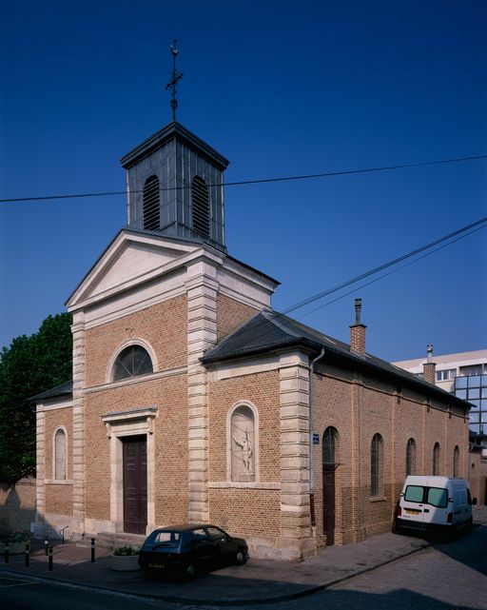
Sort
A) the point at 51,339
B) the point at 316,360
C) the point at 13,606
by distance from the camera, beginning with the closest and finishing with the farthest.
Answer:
the point at 13,606, the point at 316,360, the point at 51,339

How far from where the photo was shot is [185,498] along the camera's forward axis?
703 inches

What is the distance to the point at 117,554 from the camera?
606 inches

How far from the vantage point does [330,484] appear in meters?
17.8

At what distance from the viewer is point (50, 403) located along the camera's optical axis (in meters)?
25.8

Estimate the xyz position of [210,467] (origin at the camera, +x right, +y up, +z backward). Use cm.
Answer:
(-103, -508, -1752)

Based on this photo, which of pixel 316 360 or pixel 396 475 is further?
pixel 396 475

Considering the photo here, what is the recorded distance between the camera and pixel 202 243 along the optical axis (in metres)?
18.6

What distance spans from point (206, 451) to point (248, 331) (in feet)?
13.6

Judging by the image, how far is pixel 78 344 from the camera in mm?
23656

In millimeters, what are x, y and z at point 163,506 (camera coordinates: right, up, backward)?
(-2655, -6662, -18516)

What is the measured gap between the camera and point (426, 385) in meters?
25.7

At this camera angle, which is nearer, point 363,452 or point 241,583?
point 241,583

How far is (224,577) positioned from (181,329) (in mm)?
8081

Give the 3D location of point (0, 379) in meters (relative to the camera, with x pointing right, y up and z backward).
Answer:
(-14.64, -4.47, -33.75)

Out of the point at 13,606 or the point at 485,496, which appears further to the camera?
the point at 485,496

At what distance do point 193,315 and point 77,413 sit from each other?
793 cm

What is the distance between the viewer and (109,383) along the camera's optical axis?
853 inches

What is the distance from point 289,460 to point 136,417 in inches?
261

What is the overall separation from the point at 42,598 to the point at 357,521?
10289 mm

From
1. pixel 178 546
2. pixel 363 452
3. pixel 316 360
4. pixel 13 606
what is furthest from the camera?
pixel 363 452

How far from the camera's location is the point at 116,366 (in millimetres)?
21922

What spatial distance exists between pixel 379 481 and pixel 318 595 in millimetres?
9593
